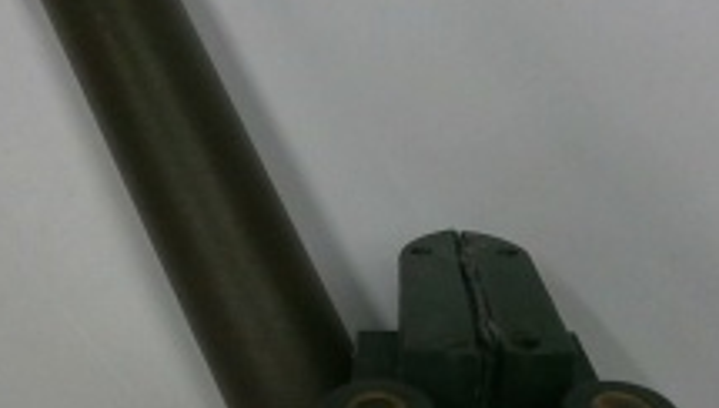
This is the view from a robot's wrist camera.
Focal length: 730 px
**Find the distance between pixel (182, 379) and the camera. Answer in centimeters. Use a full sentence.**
From the viewpoint of this photo, pixel (182, 379) is 11.0 centimeters away.

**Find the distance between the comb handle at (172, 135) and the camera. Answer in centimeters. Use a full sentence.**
From the viewpoint of this photo, the comb handle at (172, 135) is 10.6 centimeters away.

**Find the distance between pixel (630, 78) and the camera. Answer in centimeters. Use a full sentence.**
From the viewpoint of this photo, pixel (630, 78) is 11.9 centimeters away.

